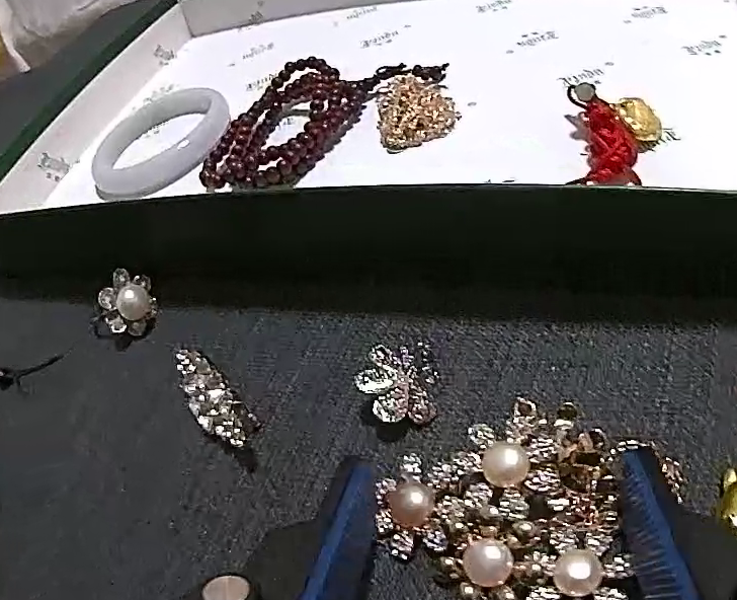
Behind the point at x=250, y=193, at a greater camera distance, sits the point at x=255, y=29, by 0.184 m.
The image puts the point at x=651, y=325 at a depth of 0.141 m.
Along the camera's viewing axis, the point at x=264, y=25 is 0.339 m out.
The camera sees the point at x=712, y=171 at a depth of 0.168 m.
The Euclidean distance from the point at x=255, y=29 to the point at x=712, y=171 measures 0.273 m.
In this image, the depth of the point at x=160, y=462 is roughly 0.156 m.
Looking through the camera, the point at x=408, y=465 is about 0.135 m away.
